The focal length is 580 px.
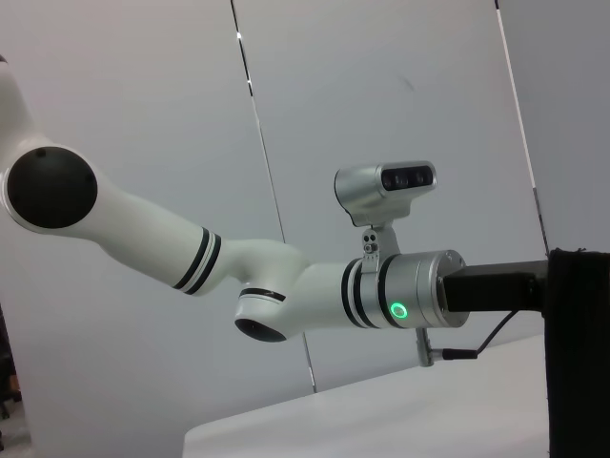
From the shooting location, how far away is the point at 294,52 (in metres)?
0.859

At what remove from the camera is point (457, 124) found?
896 mm

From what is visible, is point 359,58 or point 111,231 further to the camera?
point 359,58

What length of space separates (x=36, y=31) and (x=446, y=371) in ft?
2.431

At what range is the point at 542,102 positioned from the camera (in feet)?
2.788

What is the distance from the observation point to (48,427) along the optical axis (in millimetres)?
794

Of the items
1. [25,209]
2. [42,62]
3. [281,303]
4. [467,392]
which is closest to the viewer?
[25,209]

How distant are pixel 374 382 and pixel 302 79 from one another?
45.6 centimetres

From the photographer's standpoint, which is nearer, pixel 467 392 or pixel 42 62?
pixel 467 392

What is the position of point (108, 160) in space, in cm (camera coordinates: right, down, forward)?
(-28.5, -9.8, 81.5)

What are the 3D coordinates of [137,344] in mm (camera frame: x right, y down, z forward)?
(-243, 160, 814)

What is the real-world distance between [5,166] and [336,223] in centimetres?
49.5

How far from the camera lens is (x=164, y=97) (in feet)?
2.719

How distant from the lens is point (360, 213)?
485 mm

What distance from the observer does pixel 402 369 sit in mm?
875

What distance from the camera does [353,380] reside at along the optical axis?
2.835ft

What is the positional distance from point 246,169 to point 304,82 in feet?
0.514

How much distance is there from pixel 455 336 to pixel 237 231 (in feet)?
1.210

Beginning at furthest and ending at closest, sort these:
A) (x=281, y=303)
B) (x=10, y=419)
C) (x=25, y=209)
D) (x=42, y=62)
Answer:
1. (x=10, y=419)
2. (x=42, y=62)
3. (x=281, y=303)
4. (x=25, y=209)

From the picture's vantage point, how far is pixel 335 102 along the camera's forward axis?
2.844ft

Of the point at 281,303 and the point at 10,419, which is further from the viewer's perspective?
the point at 10,419

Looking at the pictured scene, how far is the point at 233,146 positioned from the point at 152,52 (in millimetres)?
173

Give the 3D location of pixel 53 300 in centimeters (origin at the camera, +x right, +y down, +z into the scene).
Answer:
(-35.2, 9.5, 79.7)
